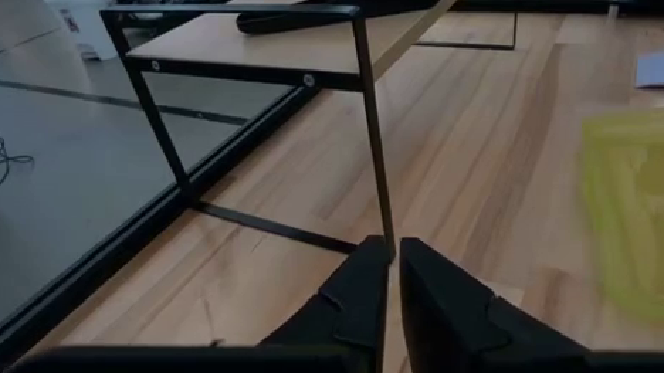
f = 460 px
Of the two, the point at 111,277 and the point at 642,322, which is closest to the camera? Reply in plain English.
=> The point at 642,322 is the nearer one.
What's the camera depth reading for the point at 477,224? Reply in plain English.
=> That's 35.6 centimetres.
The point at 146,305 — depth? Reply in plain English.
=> The depth is 35.2 centimetres.
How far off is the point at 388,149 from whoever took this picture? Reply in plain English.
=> It's about 46.0 centimetres away.
